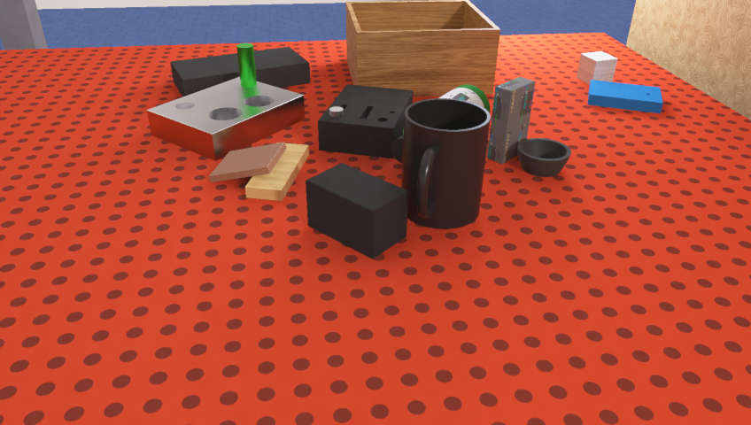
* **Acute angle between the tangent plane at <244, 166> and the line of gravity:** 76 deg
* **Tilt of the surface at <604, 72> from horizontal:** 90 deg
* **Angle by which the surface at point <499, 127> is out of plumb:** 0 deg
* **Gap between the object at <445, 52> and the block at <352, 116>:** 0.05 m
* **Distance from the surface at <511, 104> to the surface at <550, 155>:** 0.09 m
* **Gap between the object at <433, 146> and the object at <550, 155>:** 0.08 m
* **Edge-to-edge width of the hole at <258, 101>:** 0.04 m
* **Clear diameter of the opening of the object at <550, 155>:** 0.05 m
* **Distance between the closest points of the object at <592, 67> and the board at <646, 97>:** 0.02 m
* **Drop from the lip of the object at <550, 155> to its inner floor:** 0.02 m
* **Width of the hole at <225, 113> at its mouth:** 0.04 m
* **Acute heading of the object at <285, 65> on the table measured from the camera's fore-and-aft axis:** 63 deg
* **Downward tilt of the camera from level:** 31 deg
